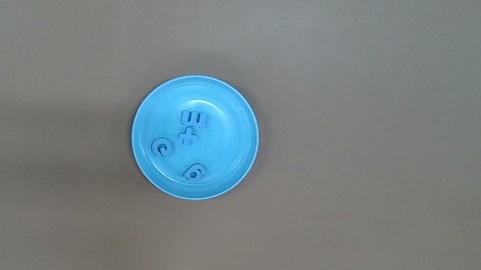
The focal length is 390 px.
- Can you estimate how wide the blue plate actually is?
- The blue plate: about 7.7in.
